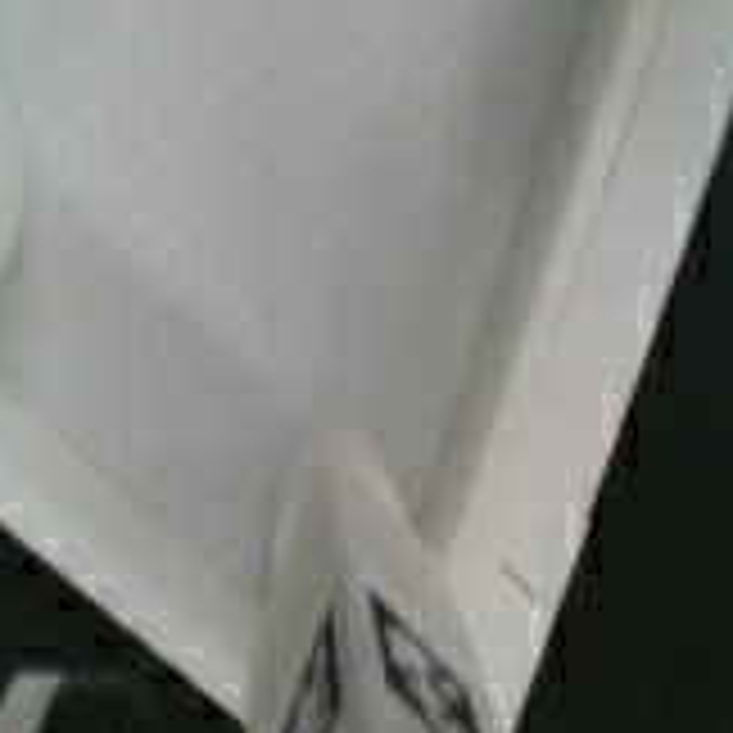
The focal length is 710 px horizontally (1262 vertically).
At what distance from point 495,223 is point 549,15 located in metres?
0.033

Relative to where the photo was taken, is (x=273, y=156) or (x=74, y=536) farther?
(x=273, y=156)

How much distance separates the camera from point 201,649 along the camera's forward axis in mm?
158

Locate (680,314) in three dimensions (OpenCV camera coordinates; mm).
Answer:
(87, -8, 196)

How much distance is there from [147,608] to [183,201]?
0.055m

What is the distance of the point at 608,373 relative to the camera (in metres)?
0.166

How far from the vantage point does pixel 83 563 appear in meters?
0.152

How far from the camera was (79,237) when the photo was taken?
0.171 meters

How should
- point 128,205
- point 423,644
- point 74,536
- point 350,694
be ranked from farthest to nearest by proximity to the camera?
point 128,205
point 74,536
point 423,644
point 350,694

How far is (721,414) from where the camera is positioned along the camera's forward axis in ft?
0.659

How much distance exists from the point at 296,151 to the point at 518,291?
2.27 inches

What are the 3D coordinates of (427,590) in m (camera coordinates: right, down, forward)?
(0.011, 0.022, 0.124)

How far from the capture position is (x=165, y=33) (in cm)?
16.9

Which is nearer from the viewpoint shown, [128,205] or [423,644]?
[423,644]

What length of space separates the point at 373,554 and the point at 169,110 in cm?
8.5

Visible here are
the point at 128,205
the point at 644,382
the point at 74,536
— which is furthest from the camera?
the point at 644,382

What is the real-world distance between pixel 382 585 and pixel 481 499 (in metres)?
0.050

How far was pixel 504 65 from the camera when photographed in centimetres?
18.1

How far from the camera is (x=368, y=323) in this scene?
183mm

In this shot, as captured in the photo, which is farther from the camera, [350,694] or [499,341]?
[499,341]

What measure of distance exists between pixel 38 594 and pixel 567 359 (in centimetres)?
13.3

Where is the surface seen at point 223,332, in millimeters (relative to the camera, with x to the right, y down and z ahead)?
(-35, -5, 178)

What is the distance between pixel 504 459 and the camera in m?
0.165
